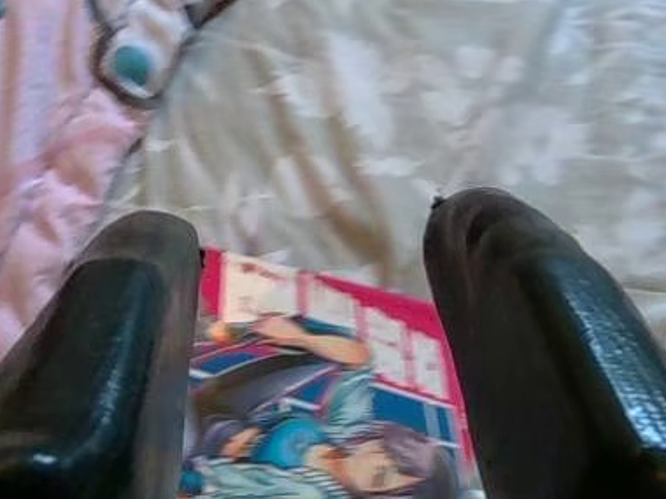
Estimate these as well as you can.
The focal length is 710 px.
Estimate the distance from the camera to the surface at (18,321). (in cm)
=> 38.1 centimetres.
Estimate the distance from the camera to the surface at (212,121). (in cm)
=> 46.4 centimetres.
Estimate the distance from the camera to the surface at (400,4). (in cm)
=> 51.0 centimetres.
Estimate the distance from the camera to the surface at (531,81). (in cm)
=> 46.3 centimetres.
